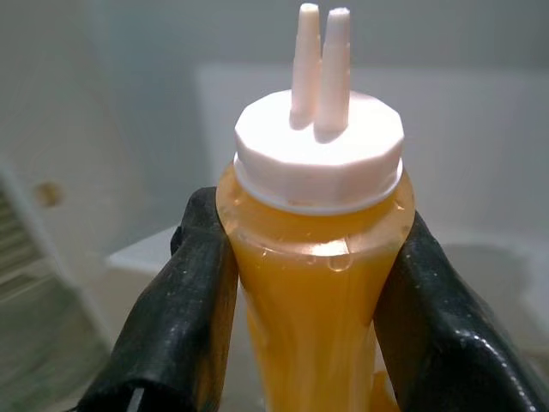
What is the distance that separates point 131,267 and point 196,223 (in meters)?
0.156

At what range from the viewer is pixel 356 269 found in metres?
0.064

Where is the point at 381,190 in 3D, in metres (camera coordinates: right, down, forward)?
(0.020, -0.002, 0.064)

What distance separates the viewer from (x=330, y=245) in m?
0.062

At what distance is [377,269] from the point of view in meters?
0.066

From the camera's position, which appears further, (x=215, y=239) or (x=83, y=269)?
(x=83, y=269)

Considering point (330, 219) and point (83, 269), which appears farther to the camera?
point (83, 269)

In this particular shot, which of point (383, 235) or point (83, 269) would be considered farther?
point (83, 269)

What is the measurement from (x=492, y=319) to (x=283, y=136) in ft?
0.158

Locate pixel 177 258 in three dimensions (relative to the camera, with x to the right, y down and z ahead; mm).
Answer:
(-18, 10, 64)

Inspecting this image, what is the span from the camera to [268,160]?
61mm

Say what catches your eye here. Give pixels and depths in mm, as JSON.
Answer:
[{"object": "white twin-nozzle cap", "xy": [318, 145], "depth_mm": 61}, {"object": "orange sauce bottle", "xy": [318, 257], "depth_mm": 62}]

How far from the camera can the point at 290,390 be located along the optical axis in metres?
0.088

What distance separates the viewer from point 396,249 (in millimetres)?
66

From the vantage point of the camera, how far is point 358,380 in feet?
0.287

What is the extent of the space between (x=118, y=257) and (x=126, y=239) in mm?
12

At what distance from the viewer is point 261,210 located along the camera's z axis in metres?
0.067

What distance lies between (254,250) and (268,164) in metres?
0.017
